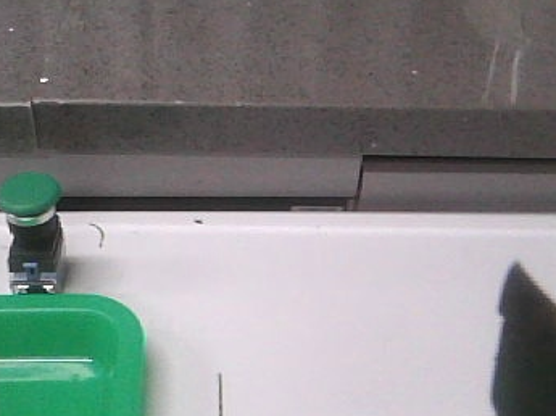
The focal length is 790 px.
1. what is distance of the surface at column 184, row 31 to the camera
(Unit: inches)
23.8 inches
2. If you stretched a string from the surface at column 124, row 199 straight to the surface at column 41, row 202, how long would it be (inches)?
4.9 inches
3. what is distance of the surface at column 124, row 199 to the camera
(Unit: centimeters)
57.9 centimeters
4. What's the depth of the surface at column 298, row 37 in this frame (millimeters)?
606 millimeters
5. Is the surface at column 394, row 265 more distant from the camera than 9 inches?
yes
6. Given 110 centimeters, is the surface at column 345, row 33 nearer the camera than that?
yes
